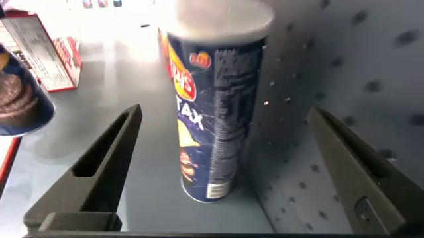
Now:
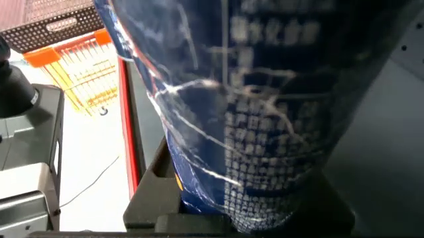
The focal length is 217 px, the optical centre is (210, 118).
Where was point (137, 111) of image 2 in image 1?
[12, 167]
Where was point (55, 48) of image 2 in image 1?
out of view
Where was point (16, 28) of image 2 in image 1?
out of view
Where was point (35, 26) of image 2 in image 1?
out of view
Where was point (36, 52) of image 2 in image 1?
out of view
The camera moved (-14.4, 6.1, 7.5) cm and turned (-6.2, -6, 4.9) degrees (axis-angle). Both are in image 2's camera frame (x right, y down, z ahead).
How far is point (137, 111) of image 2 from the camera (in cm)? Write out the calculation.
Same point in image 1: (12, 167)
Lens distortion: small
With the camera's turn undone = (12, 167) rotated by (6.2, 6, -4.9) degrees = (57, 154)
Shift in x = 57 - 137 = -80 px
Pixels from centre = 57 - 210 = -153 px
Depth = (focal length × move right - pixels from centre × move ahead) / shift = (217 × (-14.4) - (-153) × 7.5) / (-80) = (-3124.8 - (-1147.5)) / (-80) = -1977.3 / (-80) = 24.7 cm
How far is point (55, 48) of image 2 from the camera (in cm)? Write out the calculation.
Same point in image 1: out of view, so can't triangulate
Depth by eye ≈ 59.2 cm
